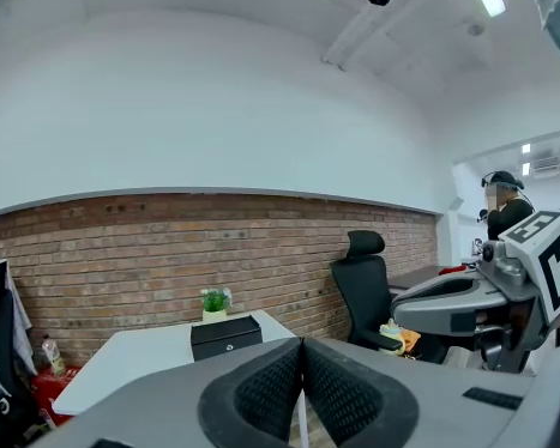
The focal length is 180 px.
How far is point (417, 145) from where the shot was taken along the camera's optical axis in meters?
1.90

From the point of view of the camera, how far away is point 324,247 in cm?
128.8

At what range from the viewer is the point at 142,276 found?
84.8 cm

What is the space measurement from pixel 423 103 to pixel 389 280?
10.646 ft

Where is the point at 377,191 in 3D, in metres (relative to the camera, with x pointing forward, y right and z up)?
(1.414, 0.817, 0.300)

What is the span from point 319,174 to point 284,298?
86.6 centimetres

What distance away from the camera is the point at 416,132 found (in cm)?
196.5

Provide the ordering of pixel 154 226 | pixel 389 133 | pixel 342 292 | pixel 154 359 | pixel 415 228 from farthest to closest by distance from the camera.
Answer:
pixel 415 228 → pixel 389 133 → pixel 342 292 → pixel 154 226 → pixel 154 359

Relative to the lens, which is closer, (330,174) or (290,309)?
(290,309)

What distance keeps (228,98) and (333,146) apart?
2.606ft

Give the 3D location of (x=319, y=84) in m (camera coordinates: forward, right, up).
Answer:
(1.371, 0.306, 1.217)

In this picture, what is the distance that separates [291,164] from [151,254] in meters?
0.97

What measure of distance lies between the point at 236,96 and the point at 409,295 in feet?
4.42

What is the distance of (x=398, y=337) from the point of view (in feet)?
2.82

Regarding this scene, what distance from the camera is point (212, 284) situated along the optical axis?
0.97 metres

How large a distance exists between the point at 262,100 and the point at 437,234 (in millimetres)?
2723

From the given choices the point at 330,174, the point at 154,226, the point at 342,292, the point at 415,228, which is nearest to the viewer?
the point at 154,226

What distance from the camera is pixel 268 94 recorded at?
1.15 metres

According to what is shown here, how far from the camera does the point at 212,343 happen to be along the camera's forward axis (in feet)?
1.73

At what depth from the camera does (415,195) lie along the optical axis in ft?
5.51

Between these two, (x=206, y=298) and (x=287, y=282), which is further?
(x=287, y=282)

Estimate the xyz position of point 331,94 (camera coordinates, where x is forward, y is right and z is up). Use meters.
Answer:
(1.402, 0.417, 1.154)

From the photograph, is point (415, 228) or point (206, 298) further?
point (415, 228)
